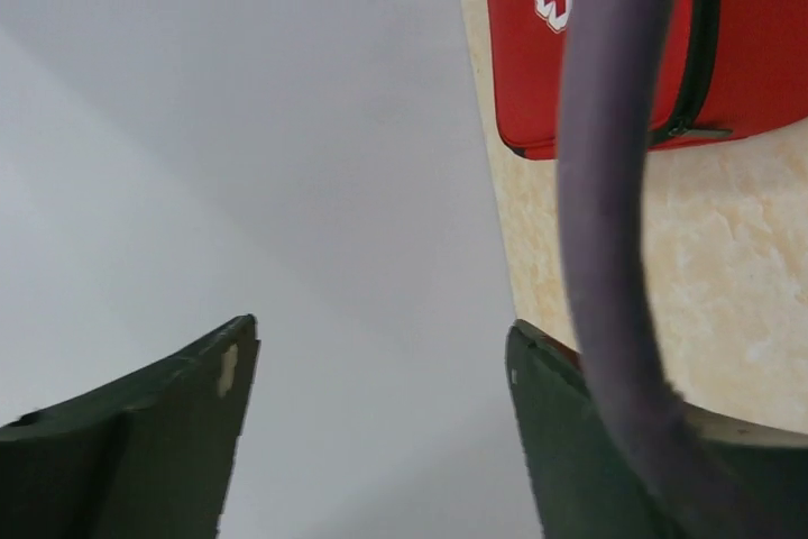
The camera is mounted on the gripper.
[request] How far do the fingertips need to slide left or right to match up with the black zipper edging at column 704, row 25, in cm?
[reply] 16.2 cm to the right
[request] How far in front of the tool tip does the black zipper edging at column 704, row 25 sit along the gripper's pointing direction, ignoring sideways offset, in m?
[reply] 0.164 m
